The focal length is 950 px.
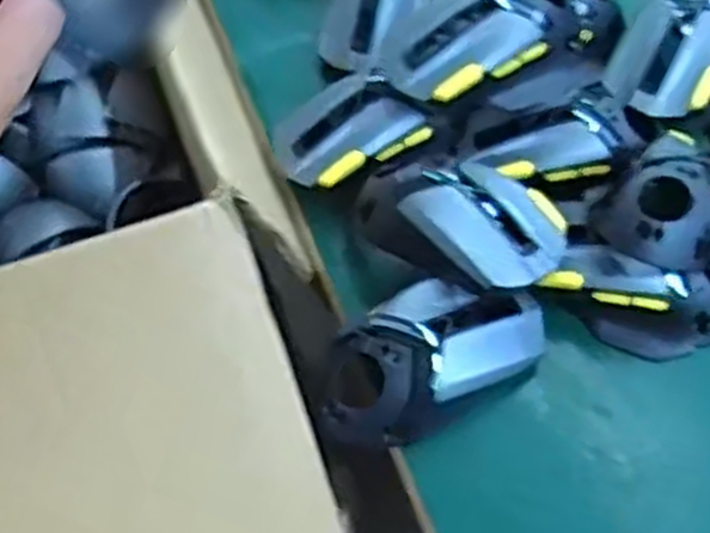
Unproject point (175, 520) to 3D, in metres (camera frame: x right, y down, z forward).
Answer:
(-0.082, 0.116, 0.431)

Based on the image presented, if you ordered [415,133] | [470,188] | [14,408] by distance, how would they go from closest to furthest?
[14,408] → [470,188] → [415,133]

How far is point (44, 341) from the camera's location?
42.0 centimetres

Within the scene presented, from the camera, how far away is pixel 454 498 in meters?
0.452

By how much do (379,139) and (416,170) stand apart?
1.58 inches

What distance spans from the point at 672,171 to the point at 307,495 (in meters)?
0.233

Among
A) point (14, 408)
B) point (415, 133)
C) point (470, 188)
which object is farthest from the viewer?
point (415, 133)

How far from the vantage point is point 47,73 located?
57.4 cm

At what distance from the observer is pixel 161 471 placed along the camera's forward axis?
0.431m

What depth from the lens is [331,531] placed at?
446 millimetres

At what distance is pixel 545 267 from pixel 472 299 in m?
0.038

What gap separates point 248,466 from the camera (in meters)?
0.436

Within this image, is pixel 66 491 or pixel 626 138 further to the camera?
pixel 626 138

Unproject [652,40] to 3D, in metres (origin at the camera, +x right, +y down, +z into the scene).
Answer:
(0.173, -0.131, 0.550)

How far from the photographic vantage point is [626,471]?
472 mm

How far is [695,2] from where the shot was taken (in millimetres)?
552

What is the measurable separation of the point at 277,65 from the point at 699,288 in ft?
0.971

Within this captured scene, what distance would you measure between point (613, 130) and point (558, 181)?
0.042 m

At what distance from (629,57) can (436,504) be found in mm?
284

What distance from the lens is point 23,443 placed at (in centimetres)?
41.9

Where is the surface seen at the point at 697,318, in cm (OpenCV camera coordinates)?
(17.2, 2.6, 46.3)

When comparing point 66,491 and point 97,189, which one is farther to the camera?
point 97,189
